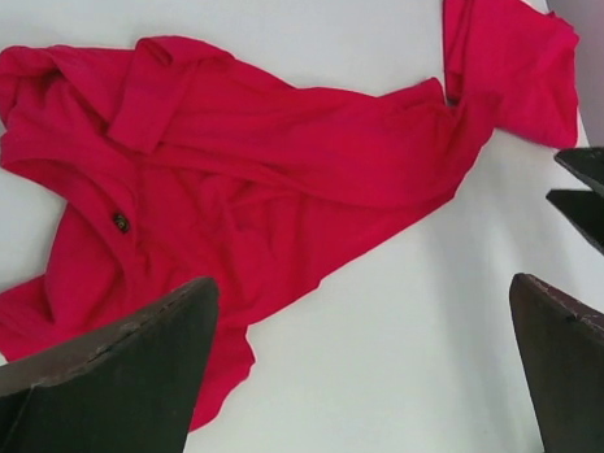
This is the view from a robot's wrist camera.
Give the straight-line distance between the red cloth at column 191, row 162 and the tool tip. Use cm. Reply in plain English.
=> The distance from the fingertips to the red cloth at column 191, row 162 is 38.1 centimeters.
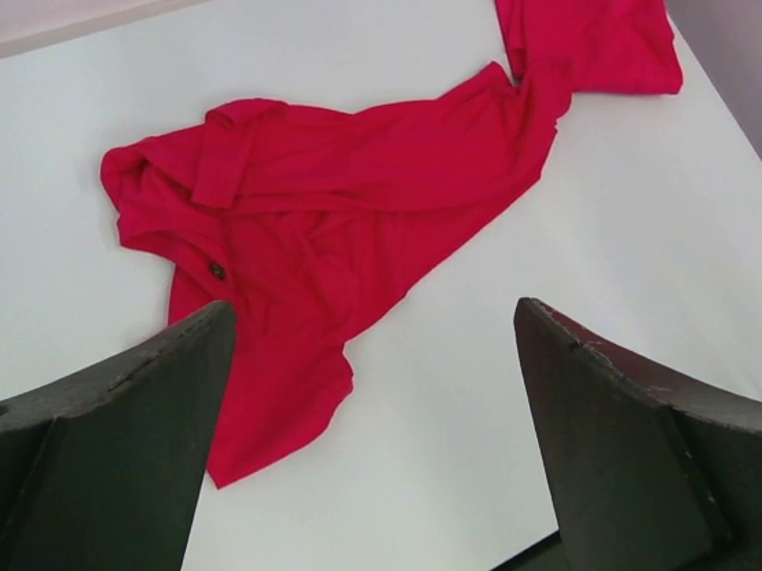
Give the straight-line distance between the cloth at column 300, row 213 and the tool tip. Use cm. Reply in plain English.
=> The distance from the fingertips to the cloth at column 300, row 213 is 43.6 centimeters.
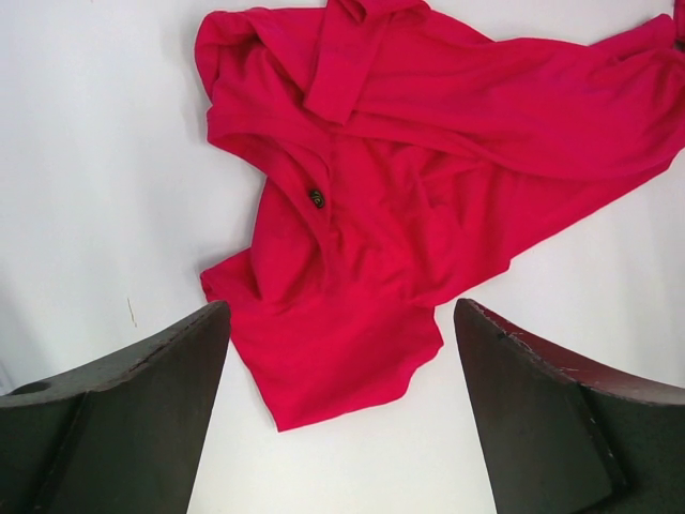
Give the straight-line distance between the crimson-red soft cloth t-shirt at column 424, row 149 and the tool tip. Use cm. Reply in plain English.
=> The distance from the fingertips to the crimson-red soft cloth t-shirt at column 424, row 149 is 27.5 centimeters.
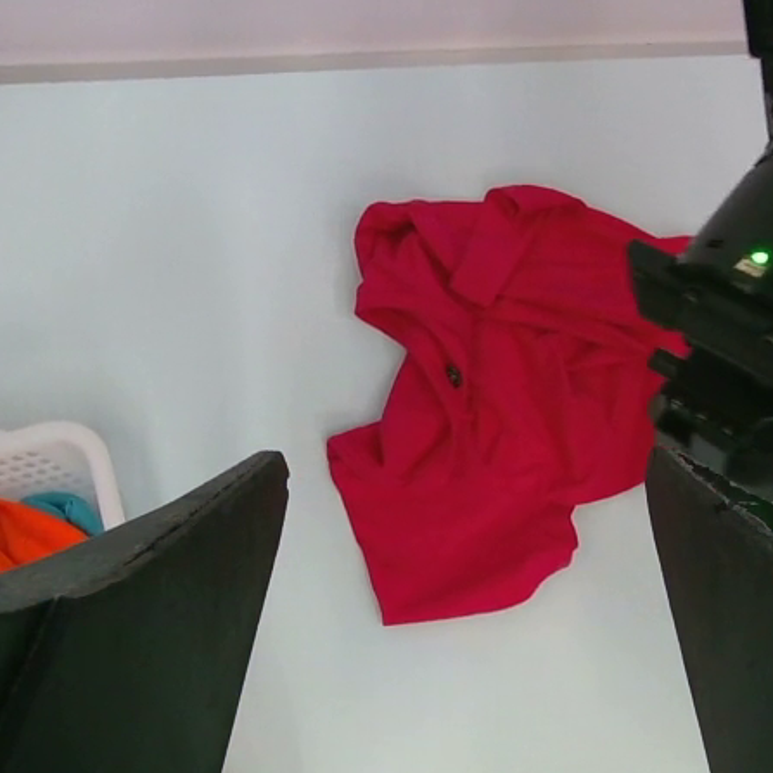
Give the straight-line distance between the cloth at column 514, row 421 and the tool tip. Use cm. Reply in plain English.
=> The distance from the fingertips to the cloth at column 514, row 421 is 42.6 centimeters.
